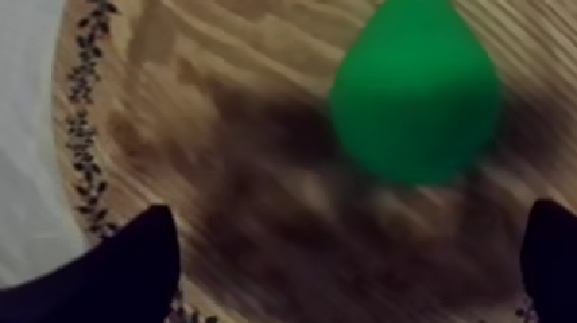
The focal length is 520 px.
Would the pear be on the right or left hand side of a person looking over the camera's shoulder?
A. right
B. left
A.

Should a centred tool travel away from or towards the right side of the frame to grab the pear?
A. towards
B. away from
A.

